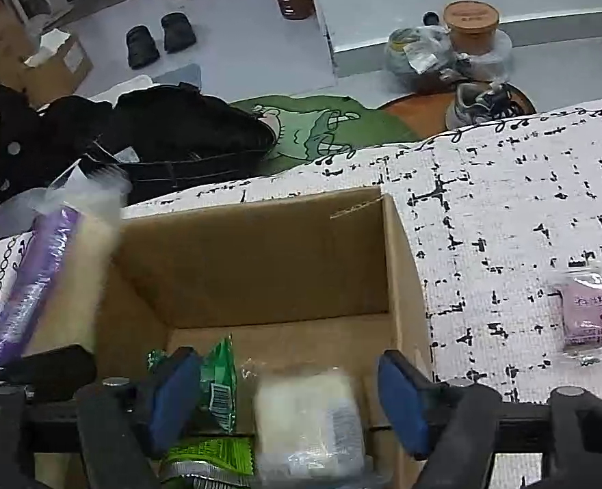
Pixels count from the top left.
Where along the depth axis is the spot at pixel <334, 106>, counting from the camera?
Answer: 1.24 m.
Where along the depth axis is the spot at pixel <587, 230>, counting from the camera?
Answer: 0.28 m.
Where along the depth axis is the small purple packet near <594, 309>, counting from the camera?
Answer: 0.23 m.
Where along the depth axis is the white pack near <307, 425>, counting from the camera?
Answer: 0.23 m.
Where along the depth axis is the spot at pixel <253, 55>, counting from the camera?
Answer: 1.53 m.
